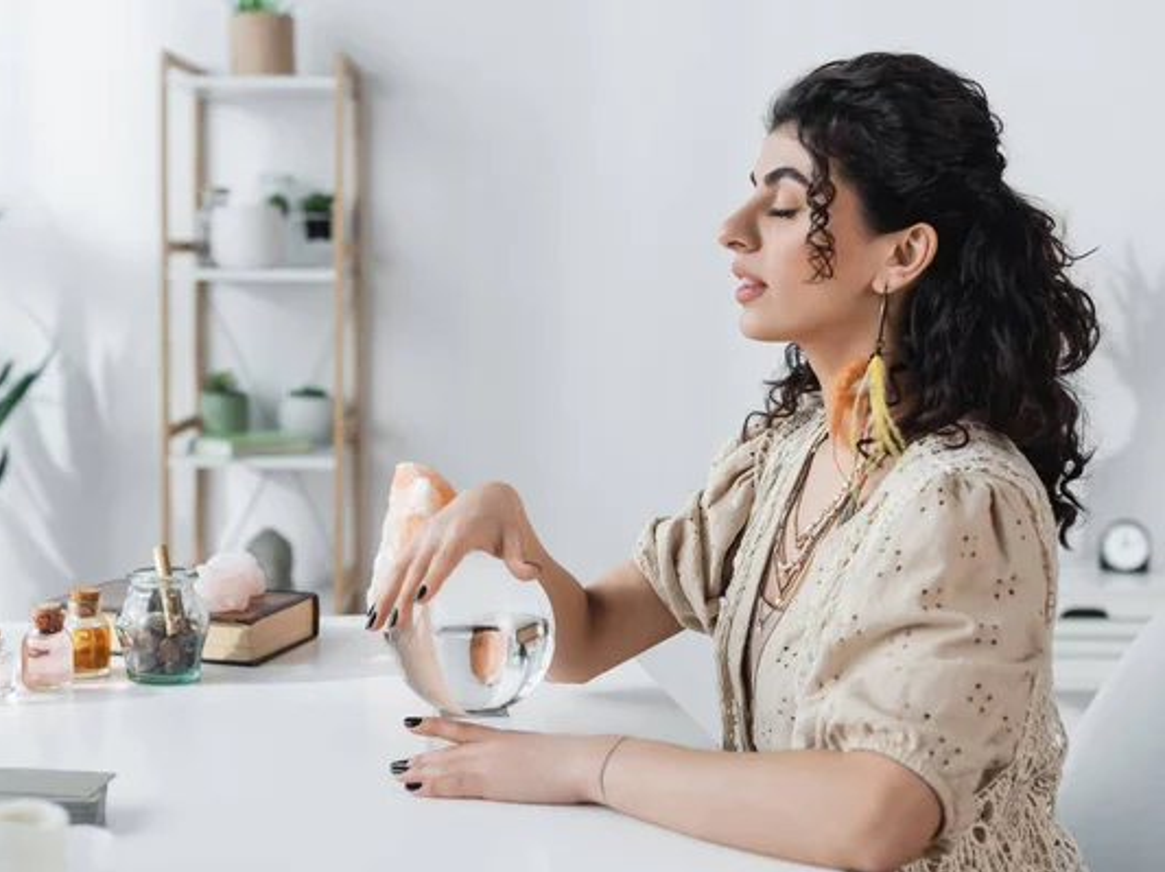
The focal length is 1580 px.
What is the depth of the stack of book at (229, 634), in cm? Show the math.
Edge pixels: (101, 611), (320, 628)
True span ≈ 23.6 cm
Span in pixels = √((320 − 101)² + (628 − 611)²) = 220 px
Distance from the camera = focal length × true span ÷ span in pixels = 1580 × 23.6 ÷ 220 = 169.5 cm
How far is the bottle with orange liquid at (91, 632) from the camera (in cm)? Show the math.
Edge pixels: (82, 586), (95, 677)
True span ≈ 9.3 cm
Span in pixels = √((95 − 82)² + (677 − 586)²) = 92 px
Distance from the camera = focal length × true span ÷ span in pixels = 1580 × 9.3 ÷ 92 = 159.7 cm
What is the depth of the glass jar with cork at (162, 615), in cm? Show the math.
Edge pixels: (163, 547), (139, 683)
True span ≈ 13.8 cm
Span in pixels = √((163 − 139)² + (683 − 547)²) = 138 px
Distance from the camera = focal length × true span ÷ span in pixels = 1580 × 13.8 ÷ 138 = 158.0 cm
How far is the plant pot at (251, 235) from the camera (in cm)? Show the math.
Edge pixels: (208, 235), (283, 235)
True span ≈ 16.2 cm
Span in pixels = 283 − 208 = 75 px
Distance from the camera = focal length × true span ÷ span in pixels = 1580 × 16.2 ÷ 75 = 341.3 cm
